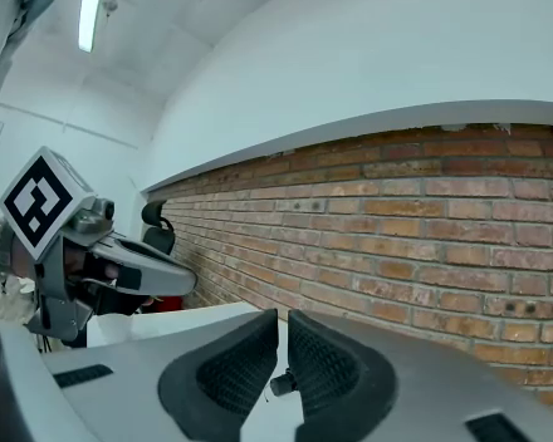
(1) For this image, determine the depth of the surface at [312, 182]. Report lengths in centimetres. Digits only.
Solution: 73.6
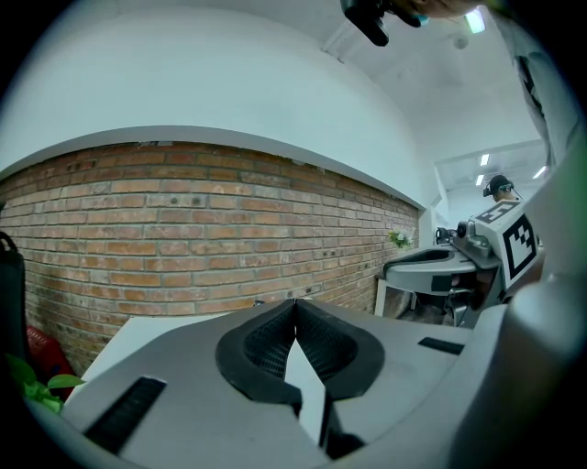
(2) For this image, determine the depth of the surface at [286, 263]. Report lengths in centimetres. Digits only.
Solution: 65.6
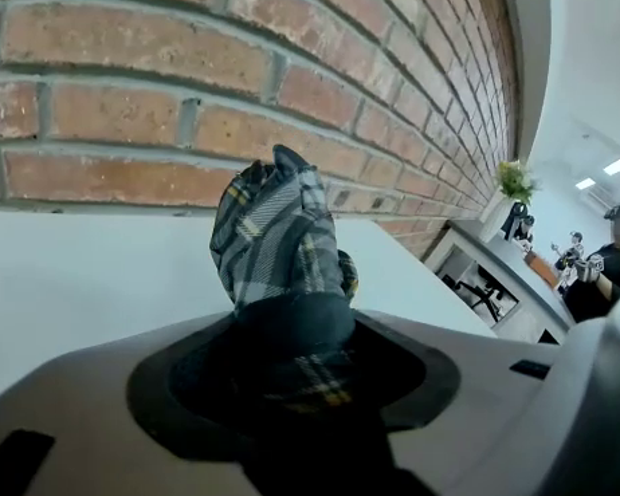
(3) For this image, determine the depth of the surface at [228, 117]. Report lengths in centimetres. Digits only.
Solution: 16.0
